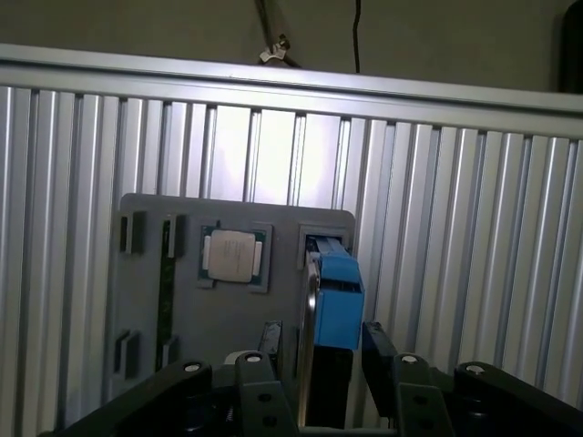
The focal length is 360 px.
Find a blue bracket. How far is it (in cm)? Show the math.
Location: (341, 296)
Edge pixels: (318, 293), (363, 293)
Apparent size = 363 − 318 = 45 px
Physical size ≈ 2.0 cm
Depth = focal length × physical size / apparent size = 360 × 2.0 / 45 = 16.0 cm
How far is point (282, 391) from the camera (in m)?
0.092
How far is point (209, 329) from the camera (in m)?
0.315
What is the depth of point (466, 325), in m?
0.319
